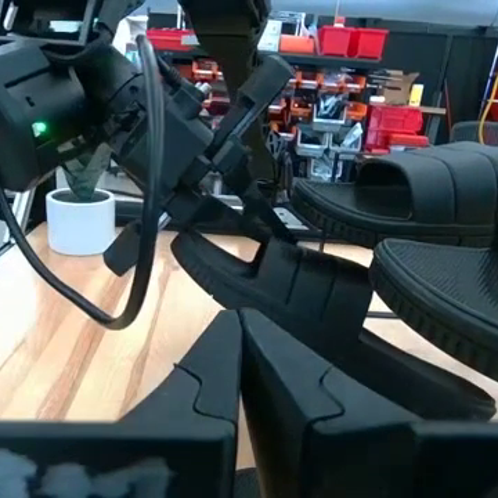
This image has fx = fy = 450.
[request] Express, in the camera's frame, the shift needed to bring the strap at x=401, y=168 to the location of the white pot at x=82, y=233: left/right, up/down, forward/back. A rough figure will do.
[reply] 0.27 m to the left, 0.02 m down, 0.34 m forward.
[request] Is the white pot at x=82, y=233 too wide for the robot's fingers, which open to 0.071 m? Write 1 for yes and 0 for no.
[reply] 1
